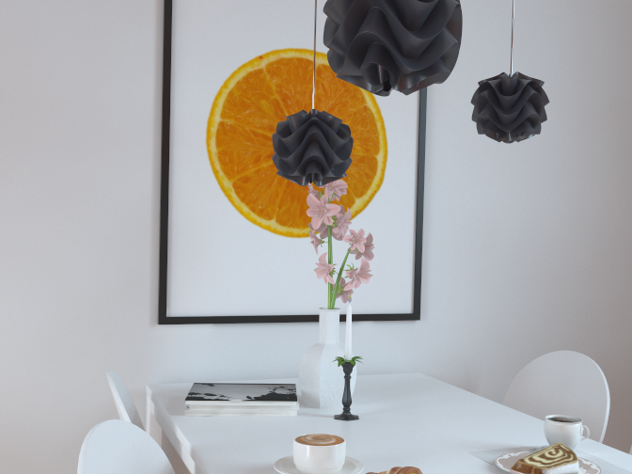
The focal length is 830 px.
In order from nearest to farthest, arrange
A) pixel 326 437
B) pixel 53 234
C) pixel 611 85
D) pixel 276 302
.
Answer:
1. pixel 326 437
2. pixel 53 234
3. pixel 276 302
4. pixel 611 85

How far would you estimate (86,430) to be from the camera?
7.44 feet

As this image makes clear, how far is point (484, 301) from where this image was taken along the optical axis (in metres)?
2.66

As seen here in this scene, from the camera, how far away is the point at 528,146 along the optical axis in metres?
2.70

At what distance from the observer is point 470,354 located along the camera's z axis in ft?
8.69

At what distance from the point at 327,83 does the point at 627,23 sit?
1122 millimetres

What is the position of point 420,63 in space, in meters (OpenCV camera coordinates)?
(0.22, -0.36, 1.71)

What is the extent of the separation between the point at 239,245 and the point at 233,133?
319mm

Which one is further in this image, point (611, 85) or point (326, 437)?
point (611, 85)

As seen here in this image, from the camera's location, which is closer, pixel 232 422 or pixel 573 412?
pixel 232 422

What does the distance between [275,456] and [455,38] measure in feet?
3.12

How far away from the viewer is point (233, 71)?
2.37 metres

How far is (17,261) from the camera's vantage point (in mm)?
2204

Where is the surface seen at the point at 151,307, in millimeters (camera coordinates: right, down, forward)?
(-453, 194, 2319)

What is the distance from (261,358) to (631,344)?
1.33 metres

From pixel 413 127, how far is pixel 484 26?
42 cm

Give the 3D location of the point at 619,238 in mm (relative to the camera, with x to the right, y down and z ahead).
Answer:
(1043, 5, 2828)

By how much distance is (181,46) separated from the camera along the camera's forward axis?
232cm

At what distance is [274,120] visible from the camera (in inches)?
95.0

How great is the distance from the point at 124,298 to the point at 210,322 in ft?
0.80

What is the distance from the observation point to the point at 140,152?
2301mm

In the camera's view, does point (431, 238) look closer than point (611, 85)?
Yes

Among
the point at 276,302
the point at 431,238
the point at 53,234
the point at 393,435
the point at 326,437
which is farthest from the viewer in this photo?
the point at 431,238
